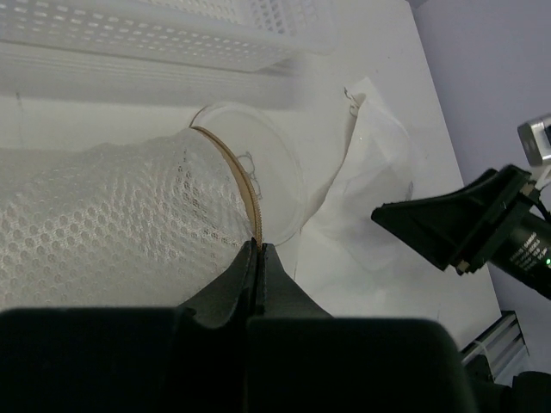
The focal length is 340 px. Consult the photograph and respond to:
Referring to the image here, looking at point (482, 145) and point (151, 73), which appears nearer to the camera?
point (151, 73)

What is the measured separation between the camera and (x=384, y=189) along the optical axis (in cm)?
45.0

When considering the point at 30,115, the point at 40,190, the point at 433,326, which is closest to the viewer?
the point at 433,326

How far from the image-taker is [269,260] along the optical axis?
0.118m

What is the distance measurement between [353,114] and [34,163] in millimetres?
417

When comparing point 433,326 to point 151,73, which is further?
point 151,73

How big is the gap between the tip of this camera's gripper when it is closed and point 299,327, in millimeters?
117

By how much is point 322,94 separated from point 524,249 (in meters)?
0.317

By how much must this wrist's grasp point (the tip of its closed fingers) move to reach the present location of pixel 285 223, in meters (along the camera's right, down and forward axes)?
(0.019, -0.001, 0.237)

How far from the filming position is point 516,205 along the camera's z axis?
0.876ft

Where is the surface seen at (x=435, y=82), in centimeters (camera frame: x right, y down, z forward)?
(36.8, -28.9, 76.3)

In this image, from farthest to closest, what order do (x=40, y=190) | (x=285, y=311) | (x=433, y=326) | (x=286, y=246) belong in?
(x=286, y=246) > (x=40, y=190) > (x=285, y=311) > (x=433, y=326)

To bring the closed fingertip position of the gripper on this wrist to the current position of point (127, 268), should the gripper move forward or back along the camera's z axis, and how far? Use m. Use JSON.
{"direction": "forward", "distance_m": 0.102}

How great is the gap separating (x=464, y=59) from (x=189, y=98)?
0.646m

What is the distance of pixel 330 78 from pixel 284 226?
25.4 centimetres

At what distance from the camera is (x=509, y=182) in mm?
264

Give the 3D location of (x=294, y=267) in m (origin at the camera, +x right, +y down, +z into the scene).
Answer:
(0.023, 0.066, 0.379)

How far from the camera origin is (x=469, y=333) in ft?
1.888

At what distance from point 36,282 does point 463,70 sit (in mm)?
825

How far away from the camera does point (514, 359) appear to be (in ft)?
2.121

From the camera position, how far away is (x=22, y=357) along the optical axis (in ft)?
0.101

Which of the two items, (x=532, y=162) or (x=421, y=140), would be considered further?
(x=421, y=140)

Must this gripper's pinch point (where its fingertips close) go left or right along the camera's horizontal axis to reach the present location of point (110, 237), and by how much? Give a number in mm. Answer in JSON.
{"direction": "left", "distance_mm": 115}

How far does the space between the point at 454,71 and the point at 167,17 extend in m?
0.700

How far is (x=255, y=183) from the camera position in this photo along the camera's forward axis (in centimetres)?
37.3

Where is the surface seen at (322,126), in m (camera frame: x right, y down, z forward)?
(0.066, -0.114, 0.465)

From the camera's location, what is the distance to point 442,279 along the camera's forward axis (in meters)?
0.563
